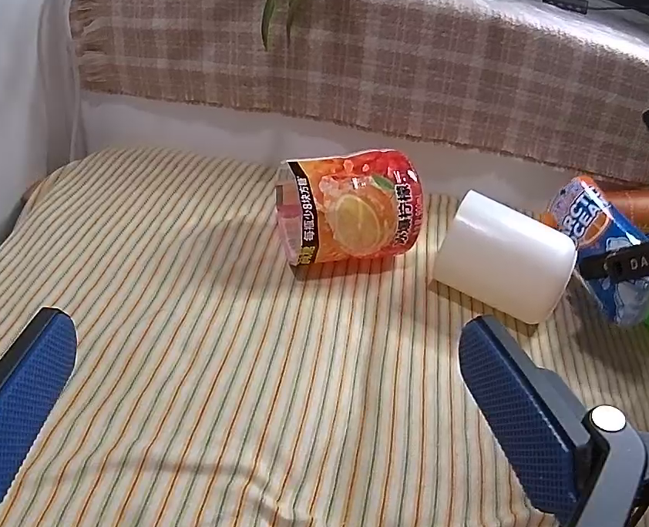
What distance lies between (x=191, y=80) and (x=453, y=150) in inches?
10.31

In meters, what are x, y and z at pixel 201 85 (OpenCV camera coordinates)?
(-0.116, -0.169, 0.418)

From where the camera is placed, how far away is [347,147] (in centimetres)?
45.1

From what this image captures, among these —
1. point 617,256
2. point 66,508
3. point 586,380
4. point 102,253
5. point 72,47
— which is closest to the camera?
point 66,508

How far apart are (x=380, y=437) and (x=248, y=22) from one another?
34.7 cm

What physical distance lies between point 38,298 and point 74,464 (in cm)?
13.7

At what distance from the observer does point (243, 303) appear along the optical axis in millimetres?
330

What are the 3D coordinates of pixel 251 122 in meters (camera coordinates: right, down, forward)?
(-0.070, -0.138, 0.446)

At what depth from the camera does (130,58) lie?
0.405 m

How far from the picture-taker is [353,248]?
0.342m

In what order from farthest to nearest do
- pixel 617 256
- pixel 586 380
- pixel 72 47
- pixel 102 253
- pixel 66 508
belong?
pixel 72 47 → pixel 102 253 → pixel 586 380 → pixel 617 256 → pixel 66 508

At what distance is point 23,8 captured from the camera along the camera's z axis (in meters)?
0.327

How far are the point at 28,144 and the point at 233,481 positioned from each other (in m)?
0.382

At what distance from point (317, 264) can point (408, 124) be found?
0.159 meters

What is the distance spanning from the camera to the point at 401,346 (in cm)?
32.0

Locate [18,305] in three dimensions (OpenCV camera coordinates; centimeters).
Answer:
(-21.4, 3.8, 28.7)

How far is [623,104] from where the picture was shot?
0.382 metres

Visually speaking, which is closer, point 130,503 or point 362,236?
point 130,503

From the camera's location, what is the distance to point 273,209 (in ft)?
1.376

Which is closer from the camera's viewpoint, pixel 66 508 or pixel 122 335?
pixel 66 508

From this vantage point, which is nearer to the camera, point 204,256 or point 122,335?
point 122,335

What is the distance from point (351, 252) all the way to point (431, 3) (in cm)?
22.3

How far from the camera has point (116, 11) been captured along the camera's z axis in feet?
1.228
